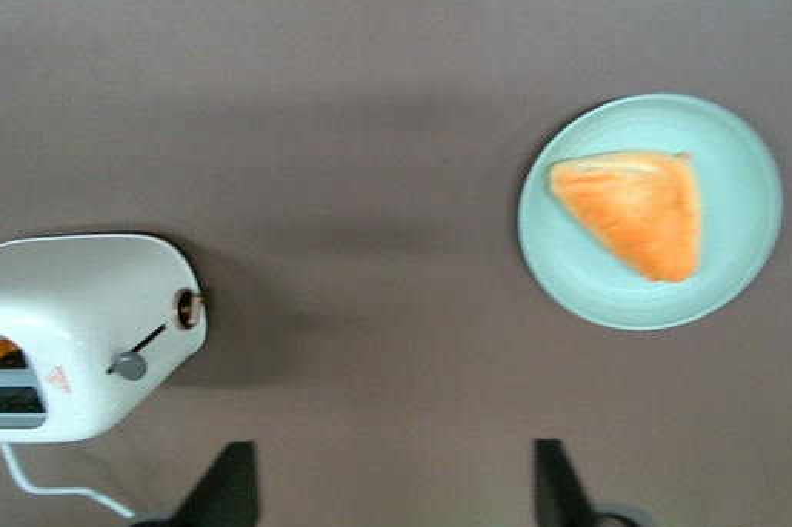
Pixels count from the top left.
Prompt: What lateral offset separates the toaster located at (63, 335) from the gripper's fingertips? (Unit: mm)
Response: left 264

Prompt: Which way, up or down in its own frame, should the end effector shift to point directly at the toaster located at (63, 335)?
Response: down

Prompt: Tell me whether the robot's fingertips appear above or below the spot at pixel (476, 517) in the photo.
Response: above

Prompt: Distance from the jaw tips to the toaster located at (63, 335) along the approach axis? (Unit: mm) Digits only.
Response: 267

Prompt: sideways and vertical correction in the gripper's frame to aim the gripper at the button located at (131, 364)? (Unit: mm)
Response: left 225, down 77

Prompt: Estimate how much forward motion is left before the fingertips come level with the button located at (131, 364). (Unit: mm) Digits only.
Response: 286

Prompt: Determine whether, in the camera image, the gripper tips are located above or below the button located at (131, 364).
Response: below

